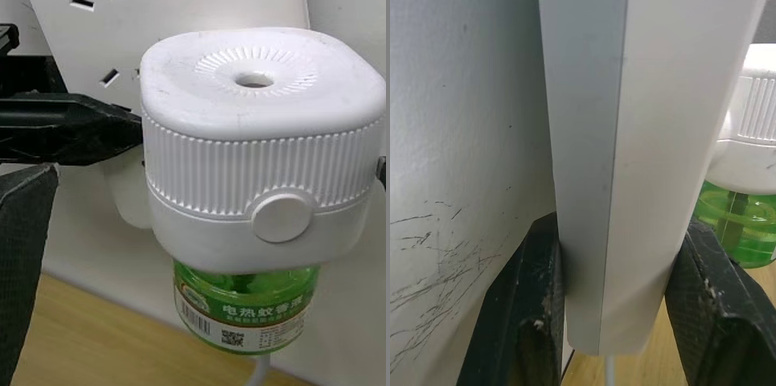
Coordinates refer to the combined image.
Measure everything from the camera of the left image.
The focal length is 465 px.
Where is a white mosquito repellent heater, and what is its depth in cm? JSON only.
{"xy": [257, 153], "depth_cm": 9.1}
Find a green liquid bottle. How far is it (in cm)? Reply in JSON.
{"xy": [244, 300], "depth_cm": 12.5}
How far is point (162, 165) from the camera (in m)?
0.101
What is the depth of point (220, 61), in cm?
11.7
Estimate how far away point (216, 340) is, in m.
0.138
